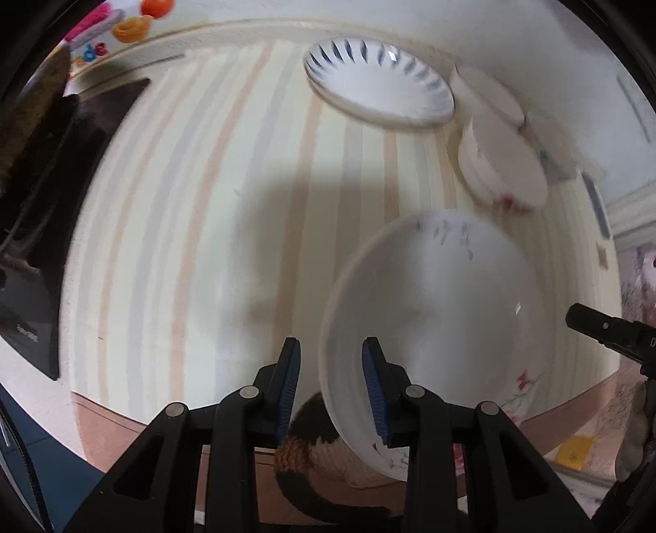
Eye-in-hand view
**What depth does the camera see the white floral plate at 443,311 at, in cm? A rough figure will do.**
18 cm.

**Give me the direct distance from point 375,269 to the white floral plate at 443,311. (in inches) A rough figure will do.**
3 in.

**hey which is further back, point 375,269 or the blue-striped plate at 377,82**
The blue-striped plate at 377,82.

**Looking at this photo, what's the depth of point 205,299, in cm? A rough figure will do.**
18 cm.

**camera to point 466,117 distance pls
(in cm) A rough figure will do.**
24 cm.

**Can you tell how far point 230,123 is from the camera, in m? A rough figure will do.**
0.21 m.

